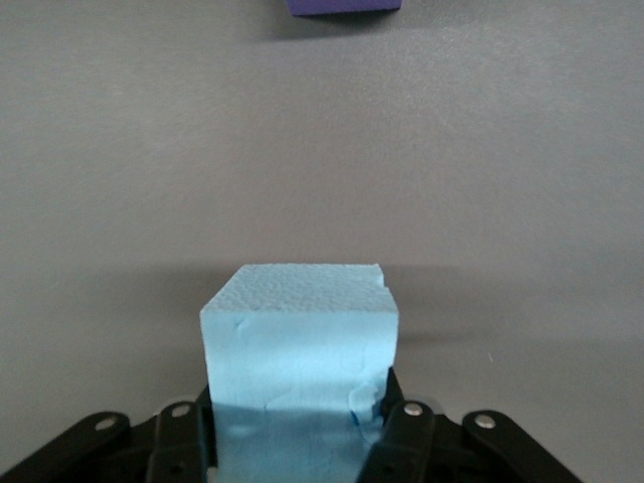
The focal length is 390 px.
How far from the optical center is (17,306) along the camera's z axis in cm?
25.8

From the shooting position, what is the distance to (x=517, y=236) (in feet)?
0.738

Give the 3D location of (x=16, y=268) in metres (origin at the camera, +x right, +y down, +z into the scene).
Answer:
(-0.203, 0.017, 0.254)

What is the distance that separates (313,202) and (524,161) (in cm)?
12.2

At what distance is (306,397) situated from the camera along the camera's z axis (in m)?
0.113

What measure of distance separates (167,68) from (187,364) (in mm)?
184

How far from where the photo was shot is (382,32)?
0.214 m

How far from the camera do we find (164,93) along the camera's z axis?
0.229m

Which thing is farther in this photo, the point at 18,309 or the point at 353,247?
the point at 18,309

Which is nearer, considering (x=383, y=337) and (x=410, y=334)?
(x=383, y=337)

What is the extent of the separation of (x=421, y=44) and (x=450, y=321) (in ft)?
0.526

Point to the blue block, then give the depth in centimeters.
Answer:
(298, 341), 10.9 centimeters

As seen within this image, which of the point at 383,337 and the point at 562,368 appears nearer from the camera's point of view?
the point at 383,337

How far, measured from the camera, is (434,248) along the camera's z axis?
230 mm

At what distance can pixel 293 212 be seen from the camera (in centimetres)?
23.3

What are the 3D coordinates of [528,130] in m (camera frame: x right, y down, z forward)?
(0.114, -0.063, 0.216)

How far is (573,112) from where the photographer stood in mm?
212

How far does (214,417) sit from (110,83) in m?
0.207
